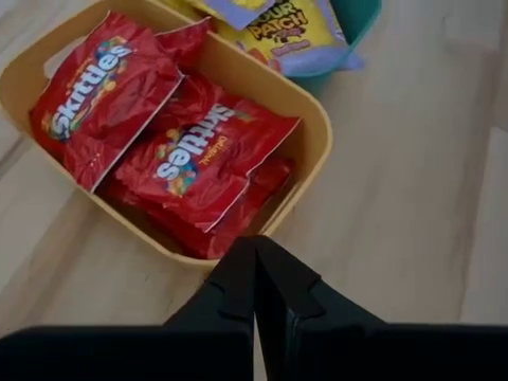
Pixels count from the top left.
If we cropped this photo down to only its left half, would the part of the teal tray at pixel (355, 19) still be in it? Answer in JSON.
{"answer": "no"}
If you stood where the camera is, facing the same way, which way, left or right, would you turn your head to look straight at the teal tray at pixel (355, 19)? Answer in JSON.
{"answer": "right"}
